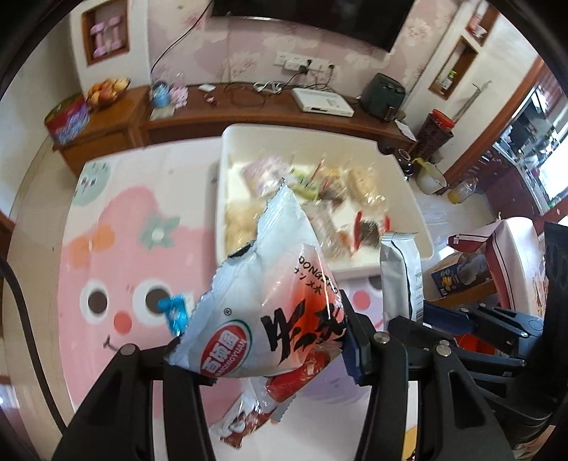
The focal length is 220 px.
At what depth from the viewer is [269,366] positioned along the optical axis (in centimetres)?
8.1

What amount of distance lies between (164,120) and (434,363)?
1173 millimetres

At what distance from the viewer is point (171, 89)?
855 millimetres

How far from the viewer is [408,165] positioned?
1120 millimetres

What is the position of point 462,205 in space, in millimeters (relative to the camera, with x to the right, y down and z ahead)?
(1856, -358, 1678)

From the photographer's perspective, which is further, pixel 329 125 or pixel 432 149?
pixel 432 149

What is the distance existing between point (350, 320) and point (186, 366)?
75 mm

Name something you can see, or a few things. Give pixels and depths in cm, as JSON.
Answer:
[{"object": "flatter red-and-white packet", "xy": [248, 421], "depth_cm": 20.8}, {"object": "puffy white-and-red snack bag", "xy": [280, 294], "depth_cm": 8.1}]

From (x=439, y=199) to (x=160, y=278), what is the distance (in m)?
2.096

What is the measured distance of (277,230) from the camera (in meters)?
0.090

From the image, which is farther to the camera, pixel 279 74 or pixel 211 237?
pixel 279 74

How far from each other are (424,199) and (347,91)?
3.433ft

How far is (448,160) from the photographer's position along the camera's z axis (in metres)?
1.374

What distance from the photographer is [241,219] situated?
0.999 feet

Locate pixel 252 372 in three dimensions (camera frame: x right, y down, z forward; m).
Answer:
(-0.013, 0.055, 0.079)

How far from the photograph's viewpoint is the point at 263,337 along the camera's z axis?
0.077 m

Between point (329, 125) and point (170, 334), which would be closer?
point (170, 334)

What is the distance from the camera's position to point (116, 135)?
670mm
